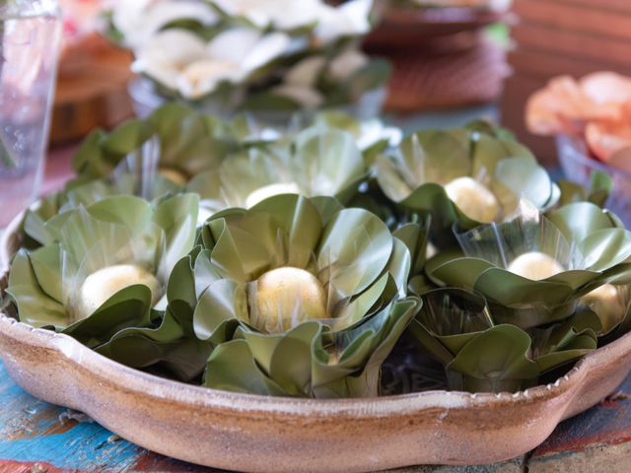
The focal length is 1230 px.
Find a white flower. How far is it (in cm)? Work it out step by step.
Location: (206, 59)
Edge pixels: (133, 67), (289, 45)
Apparent size = sqrt((289 - 133)**2 + (67 - 45)**2) = 158 px
Physical size ~ 8.9 cm
Distance = focal length * physical size / apparent size = 1230 * 8.9 / 158 = 69.3 cm
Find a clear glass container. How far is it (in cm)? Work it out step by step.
Location: (261, 116)
Edge pixels: (131, 99), (380, 110)
Apparent size = sqrt((380 - 131)**2 + (110 - 99)**2) = 249 px
Physical size ~ 14.7 cm
Distance = focal length * physical size / apparent size = 1230 * 14.7 / 249 = 72.6 cm
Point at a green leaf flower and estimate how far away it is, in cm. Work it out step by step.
Location: (296, 298)
Edge pixels: (170, 290), (418, 304)
Apparent size = sqrt((418 - 170)**2 + (304 - 290)**2) = 248 px
Physical size ~ 9.5 cm
Distance = focal length * physical size / apparent size = 1230 * 9.5 / 248 = 47.1 cm
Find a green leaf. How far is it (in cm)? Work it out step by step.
Location: (496, 360)
Edge pixels: (449, 370), (528, 351)
Apparent size = sqrt((528 - 449)**2 + (370 - 351)**2) = 81 px
Physical size ~ 3.1 cm
Distance = focal length * physical size / apparent size = 1230 * 3.1 / 81 = 47.1 cm
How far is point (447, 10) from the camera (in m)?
0.879
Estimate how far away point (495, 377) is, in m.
0.470
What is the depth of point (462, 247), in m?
0.509
